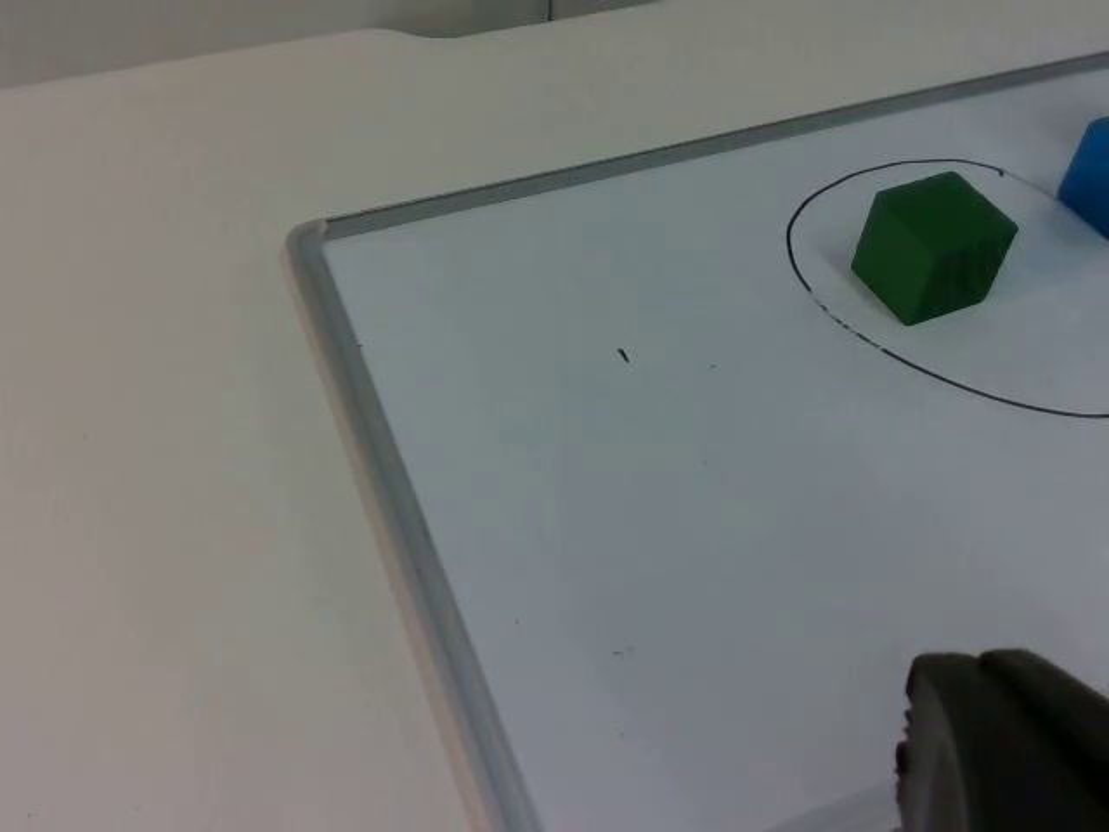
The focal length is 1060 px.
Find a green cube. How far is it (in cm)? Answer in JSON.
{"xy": [933, 247], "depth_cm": 50.8}
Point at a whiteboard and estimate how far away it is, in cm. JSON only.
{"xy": [699, 493], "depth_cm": 47.1}
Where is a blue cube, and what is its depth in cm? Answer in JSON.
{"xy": [1083, 191], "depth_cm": 59.6}
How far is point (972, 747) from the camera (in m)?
0.10
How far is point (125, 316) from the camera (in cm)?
53.3
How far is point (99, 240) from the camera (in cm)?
56.9
